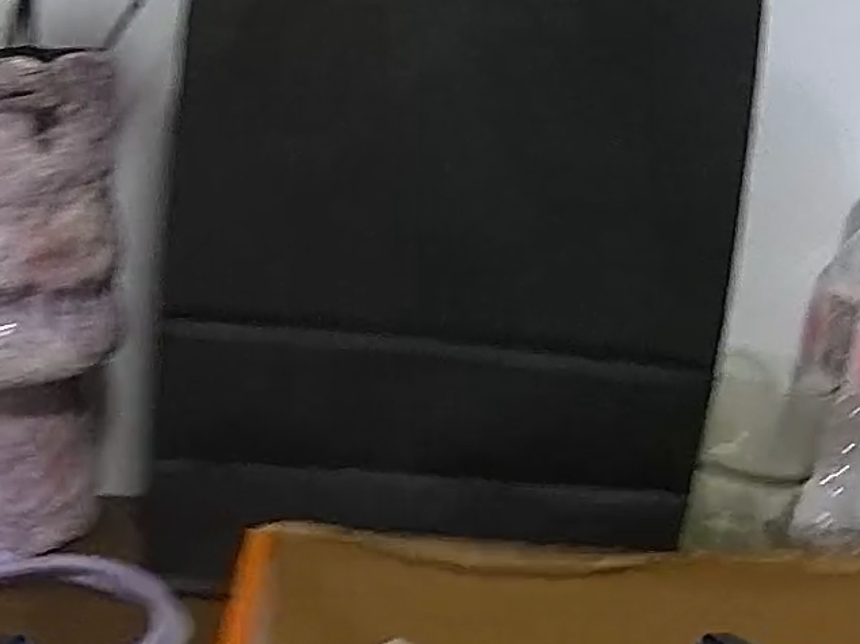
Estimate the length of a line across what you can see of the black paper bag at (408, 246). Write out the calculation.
Real size: about 24.5 cm
Opposite edges: (166, 219), (728, 282)
Size in the image = sqrt((728 - 166)^2 + (282 - 219)^2) = 566 px
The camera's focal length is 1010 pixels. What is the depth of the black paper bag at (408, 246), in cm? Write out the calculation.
Distance = focal length * real size / size in the image = 1010 * 24.5 / 566 = 43.7 cm
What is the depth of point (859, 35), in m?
0.506
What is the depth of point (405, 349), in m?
0.441
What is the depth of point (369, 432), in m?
0.451
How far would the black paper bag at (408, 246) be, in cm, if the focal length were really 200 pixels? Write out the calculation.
Distance = focal length * real size / size in the image = 200 * 24.5 / 566 = 8.7 cm
